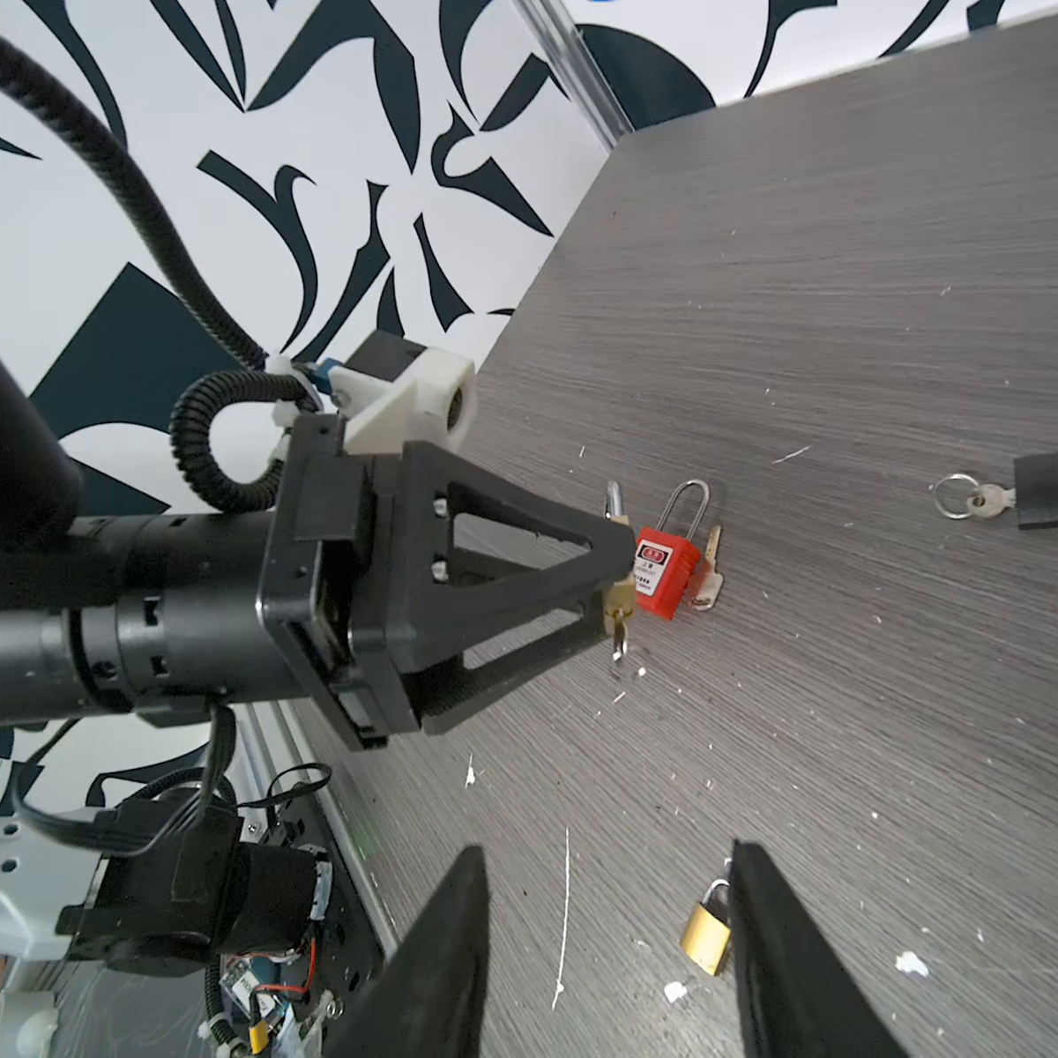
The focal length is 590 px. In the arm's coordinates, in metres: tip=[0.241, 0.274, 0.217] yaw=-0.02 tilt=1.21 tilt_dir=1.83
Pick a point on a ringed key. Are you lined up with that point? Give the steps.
Ringed key: at (981, 501)
Spot straight below the gripper: (928, 952)
Error right in the image ≈ 0.079 m
Error up in the image ≈ 0.166 m
Image right, in the arm's axes = (cos(yaw), sin(yaw)) = (cos(-0.02), sin(-0.02)) = (1.000, -0.020)
Image up, in the arm's axes = (-sin(yaw), cos(yaw)) = (0.020, 1.000)
Move = error right · image right + error up · image up = 0.079 · (1.000, -0.020) + 0.166 · (0.020, 1.000) = (0.082, 0.164) m
New position = tip + move = (0.241, 0.274) + (0.082, 0.164) = (0.323, 0.438) m
Distance to move = √(0.082² + 0.164²) = 0.183 m
Lined up (within 0.02 m)? 0.183 ≥ 0.02, so no
